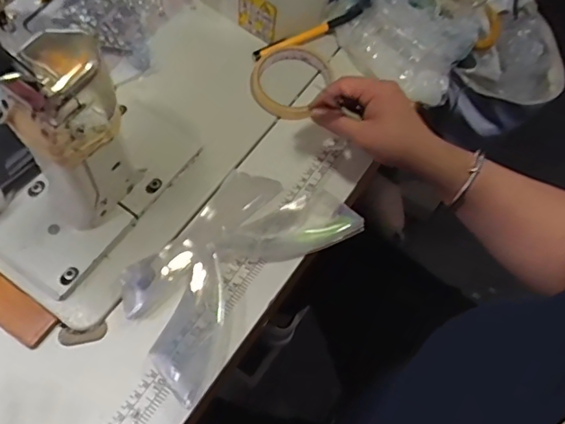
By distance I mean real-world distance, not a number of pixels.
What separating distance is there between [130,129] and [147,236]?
0.376 ft

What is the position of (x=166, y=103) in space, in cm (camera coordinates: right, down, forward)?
(-12.4, -11.6, 54.0)

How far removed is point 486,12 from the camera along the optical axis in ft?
2.044

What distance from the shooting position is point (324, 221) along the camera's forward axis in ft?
1.560

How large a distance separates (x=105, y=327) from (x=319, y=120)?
0.271 meters

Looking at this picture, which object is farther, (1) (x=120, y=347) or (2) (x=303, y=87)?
(2) (x=303, y=87)

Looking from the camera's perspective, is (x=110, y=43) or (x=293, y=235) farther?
(x=110, y=43)

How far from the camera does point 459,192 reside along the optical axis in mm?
459

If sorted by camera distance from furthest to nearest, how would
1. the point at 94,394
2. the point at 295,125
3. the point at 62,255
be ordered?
the point at 295,125, the point at 62,255, the point at 94,394

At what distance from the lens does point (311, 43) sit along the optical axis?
0.580 m

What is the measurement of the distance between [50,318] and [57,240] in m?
0.070

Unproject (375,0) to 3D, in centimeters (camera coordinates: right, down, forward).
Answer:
(10.2, -23.2, 55.3)

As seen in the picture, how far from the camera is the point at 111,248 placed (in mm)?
472

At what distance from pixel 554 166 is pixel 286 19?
130.3cm

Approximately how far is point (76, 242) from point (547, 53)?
24.01 inches

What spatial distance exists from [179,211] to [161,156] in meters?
0.059

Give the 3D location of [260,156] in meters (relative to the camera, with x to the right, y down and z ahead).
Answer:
(-0.023, -0.057, 0.521)

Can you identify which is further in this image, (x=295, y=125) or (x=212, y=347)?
(x=295, y=125)

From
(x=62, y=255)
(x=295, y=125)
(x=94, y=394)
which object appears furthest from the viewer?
(x=295, y=125)

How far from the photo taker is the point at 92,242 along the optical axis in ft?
1.535

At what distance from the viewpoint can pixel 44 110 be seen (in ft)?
1.109

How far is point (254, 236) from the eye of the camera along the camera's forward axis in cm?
47.9

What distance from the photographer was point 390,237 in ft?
2.461
